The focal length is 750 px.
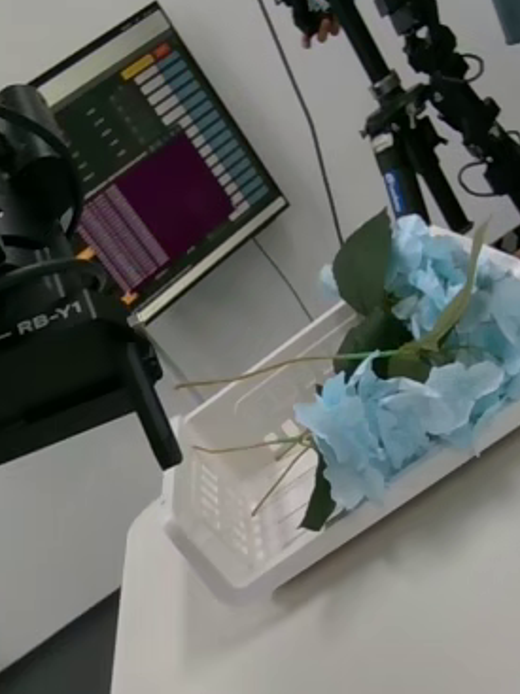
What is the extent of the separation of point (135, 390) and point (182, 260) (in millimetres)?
1829

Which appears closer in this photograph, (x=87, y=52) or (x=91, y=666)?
(x=87, y=52)

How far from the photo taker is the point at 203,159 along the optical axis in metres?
2.17

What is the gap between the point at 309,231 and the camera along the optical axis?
7.770ft

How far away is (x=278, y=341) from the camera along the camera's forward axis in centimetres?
244.8

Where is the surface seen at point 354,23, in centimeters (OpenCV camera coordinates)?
(13.2, -44.7, 110.3)

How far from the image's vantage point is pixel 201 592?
29.04 inches

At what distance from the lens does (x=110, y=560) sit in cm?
262.9

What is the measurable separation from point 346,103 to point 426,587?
1967 mm

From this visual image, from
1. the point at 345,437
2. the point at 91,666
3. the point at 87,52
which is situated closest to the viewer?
the point at 345,437

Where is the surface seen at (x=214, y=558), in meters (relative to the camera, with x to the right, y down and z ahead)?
(-0.039, 0.183, 0.627)

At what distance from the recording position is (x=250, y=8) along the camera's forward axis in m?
2.19

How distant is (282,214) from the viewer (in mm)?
2343

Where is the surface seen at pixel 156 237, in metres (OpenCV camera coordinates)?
(-0.285, -0.294, 2.104)

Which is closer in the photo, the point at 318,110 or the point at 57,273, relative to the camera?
the point at 57,273

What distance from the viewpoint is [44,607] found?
8.703 ft

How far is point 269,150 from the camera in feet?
7.53

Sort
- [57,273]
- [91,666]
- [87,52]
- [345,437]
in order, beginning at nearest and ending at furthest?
[57,273] → [345,437] → [87,52] → [91,666]

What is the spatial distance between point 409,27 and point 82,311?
0.80 m

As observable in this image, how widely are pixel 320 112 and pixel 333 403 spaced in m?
1.86

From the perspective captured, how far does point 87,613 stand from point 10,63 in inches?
73.30

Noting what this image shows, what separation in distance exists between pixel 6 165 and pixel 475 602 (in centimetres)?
39.7

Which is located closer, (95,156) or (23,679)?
(95,156)
